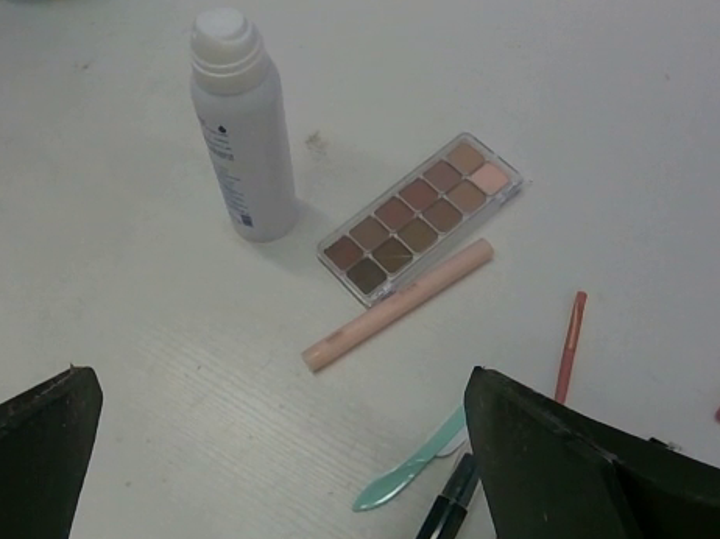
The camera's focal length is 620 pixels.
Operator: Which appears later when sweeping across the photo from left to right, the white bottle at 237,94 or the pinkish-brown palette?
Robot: the pinkish-brown palette
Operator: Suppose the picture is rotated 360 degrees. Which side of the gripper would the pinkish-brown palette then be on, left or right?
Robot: right
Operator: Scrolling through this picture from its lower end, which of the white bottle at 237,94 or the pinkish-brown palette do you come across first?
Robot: the pinkish-brown palette
